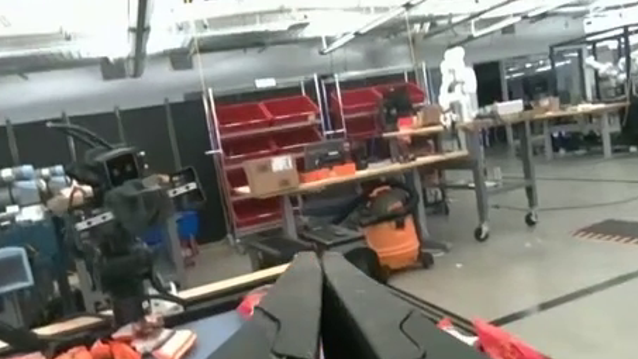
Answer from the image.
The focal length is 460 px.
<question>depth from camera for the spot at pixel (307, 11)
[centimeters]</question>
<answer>approximately 515.3 centimeters</answer>
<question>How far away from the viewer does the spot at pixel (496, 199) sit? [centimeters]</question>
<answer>approximately 484.0 centimeters</answer>
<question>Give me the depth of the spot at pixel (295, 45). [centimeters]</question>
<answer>approximately 522.1 centimeters</answer>
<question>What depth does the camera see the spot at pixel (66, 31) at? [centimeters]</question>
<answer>approximately 451.2 centimeters</answer>
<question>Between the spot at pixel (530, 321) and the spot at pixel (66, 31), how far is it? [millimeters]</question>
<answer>approximately 4810 millimeters</answer>
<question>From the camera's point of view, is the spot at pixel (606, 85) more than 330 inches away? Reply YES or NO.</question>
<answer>NO</answer>
